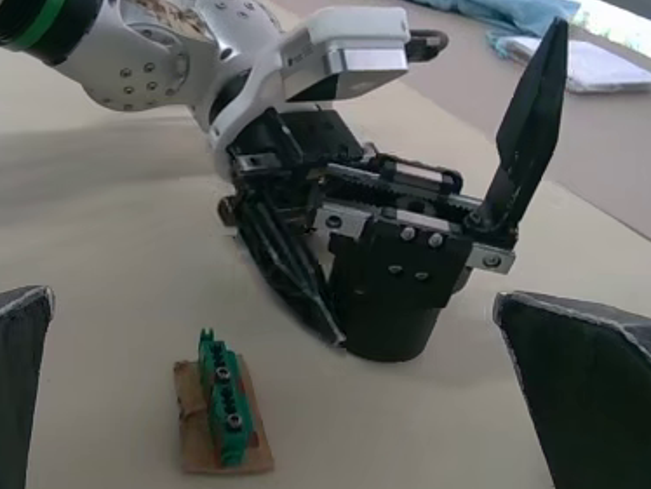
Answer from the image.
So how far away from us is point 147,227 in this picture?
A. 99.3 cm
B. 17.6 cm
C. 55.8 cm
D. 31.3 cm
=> D
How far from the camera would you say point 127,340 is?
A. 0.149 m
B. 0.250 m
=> B
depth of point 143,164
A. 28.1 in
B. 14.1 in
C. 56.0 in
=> B
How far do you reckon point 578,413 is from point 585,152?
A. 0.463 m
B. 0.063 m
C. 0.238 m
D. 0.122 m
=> A
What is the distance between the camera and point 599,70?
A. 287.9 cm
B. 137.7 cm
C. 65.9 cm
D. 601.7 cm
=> C
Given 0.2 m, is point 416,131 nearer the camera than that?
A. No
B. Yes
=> A
